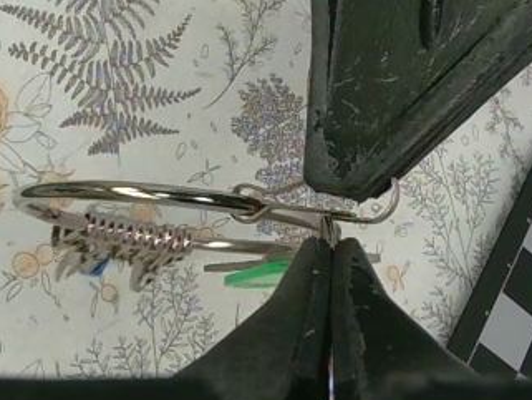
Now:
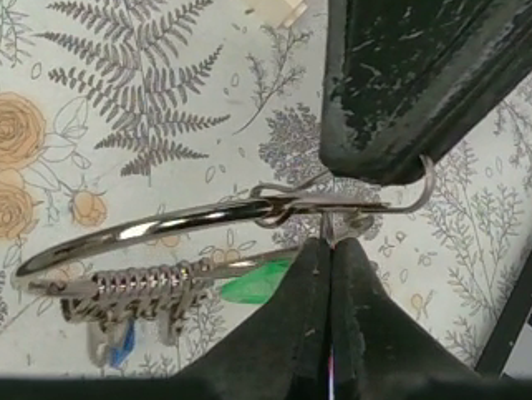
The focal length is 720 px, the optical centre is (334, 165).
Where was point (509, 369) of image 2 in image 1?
[485, 339]
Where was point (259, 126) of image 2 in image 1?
[231, 99]
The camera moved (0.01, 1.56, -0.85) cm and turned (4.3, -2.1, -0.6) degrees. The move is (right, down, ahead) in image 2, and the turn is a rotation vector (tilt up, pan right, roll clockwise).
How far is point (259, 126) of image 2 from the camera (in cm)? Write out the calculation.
In image 1: (231, 99)
Lens distortion: small
With the camera's turn undone = (231, 99) rotated by (-4.3, 2.1, 0.6) degrees = (259, 152)
Disparity in y = 152 − 126 = 26 px
Pixels from centre = 152 − 165 = -13 px
Depth = (focal length × move down − pixels from centre × move ahead) ÷ disparity = (720 × 1.56 − (-13) × (-0.85)) ÷ 26 = (1123.2 − 11.05) ÷ 26 = 1112.15 ÷ 26 = 42.8 cm
